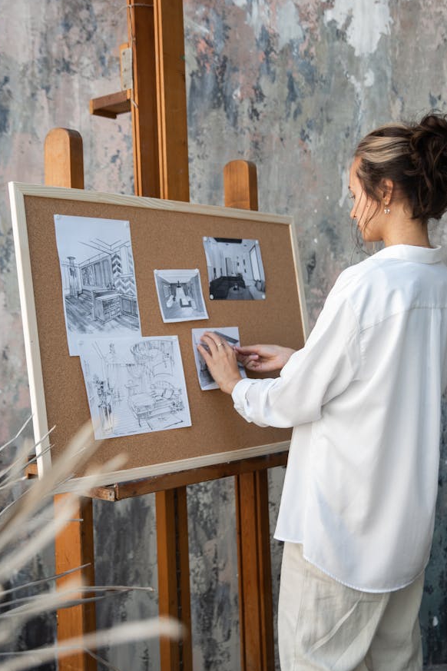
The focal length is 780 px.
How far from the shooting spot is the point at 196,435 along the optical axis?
1.85 meters

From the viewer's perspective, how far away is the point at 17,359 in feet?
9.41

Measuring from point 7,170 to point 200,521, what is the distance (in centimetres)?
154

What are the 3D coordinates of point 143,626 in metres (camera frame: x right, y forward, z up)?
(-0.04, 0.35, -0.13)

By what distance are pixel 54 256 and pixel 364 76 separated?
196cm

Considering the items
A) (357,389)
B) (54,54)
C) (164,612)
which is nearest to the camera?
(357,389)

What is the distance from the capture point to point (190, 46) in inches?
119

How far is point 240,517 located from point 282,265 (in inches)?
29.4

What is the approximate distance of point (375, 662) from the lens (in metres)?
1.77

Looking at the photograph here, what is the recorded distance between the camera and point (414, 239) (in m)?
1.62

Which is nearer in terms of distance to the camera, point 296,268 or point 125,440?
point 125,440

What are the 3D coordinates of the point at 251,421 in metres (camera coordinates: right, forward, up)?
(0.07, 1.83, -0.20)

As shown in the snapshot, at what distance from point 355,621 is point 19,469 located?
130cm

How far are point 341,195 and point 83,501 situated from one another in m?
1.86

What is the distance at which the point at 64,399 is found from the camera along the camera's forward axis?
1.61m

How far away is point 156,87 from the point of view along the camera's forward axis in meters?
2.03

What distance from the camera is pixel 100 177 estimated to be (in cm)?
298

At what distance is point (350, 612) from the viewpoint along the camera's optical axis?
163cm

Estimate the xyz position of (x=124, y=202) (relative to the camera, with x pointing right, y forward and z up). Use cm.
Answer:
(-23, 179, 31)

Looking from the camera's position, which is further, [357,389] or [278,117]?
[278,117]

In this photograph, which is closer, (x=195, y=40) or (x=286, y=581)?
(x=286, y=581)

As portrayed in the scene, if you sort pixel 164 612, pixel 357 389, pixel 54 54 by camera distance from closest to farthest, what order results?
pixel 357 389
pixel 164 612
pixel 54 54

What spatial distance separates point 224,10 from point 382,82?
2.29 feet
